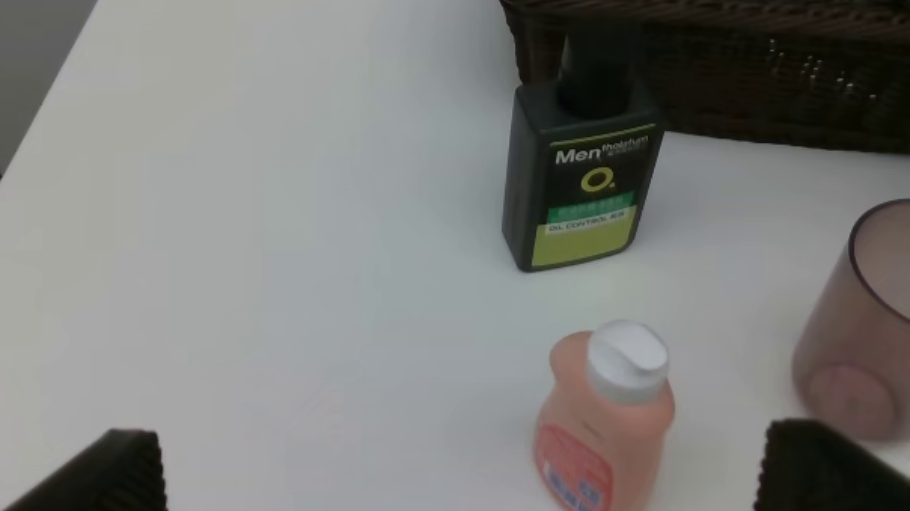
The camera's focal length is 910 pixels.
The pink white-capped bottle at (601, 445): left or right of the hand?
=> I'd say right.
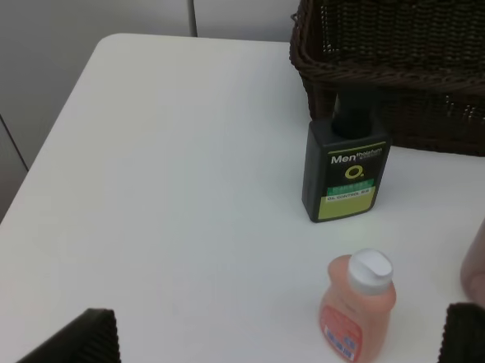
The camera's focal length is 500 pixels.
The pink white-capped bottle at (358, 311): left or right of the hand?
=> I'd say right.
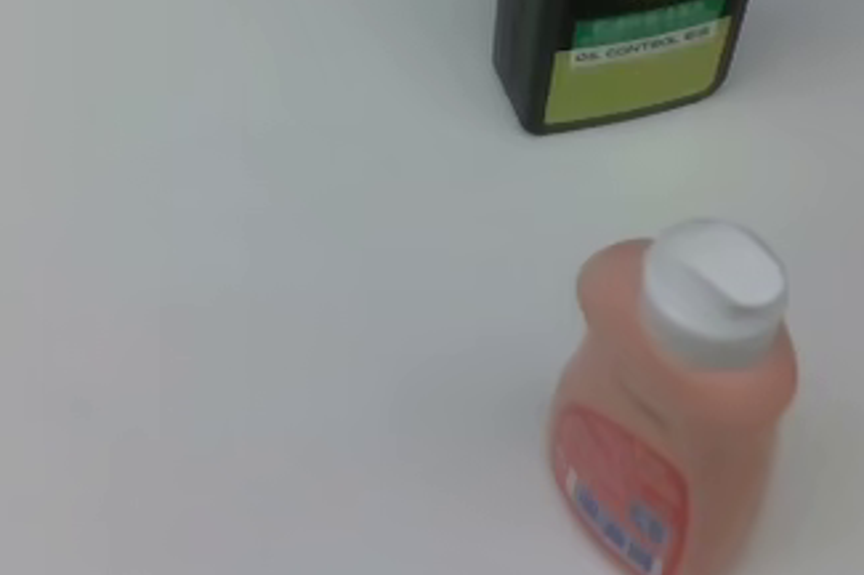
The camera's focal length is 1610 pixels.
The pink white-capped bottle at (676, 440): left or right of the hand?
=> I'd say right.
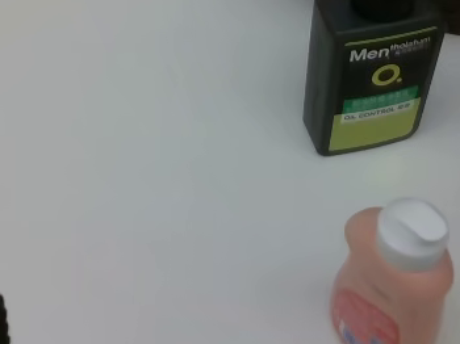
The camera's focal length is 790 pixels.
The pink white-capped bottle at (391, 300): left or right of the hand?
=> I'd say right.
